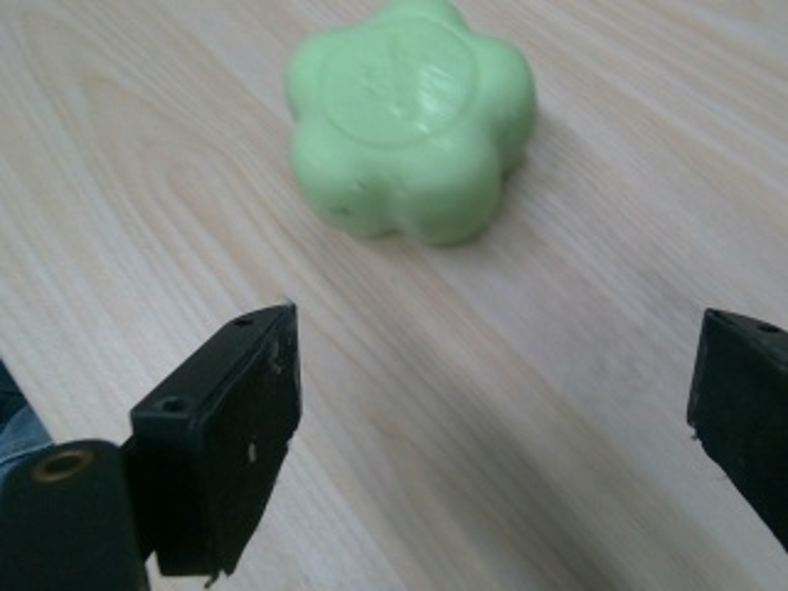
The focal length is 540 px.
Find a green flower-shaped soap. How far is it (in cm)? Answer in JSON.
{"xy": [410, 89], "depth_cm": 12.7}
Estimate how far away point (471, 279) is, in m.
0.150
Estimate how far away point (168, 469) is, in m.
0.062
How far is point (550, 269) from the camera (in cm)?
14.8
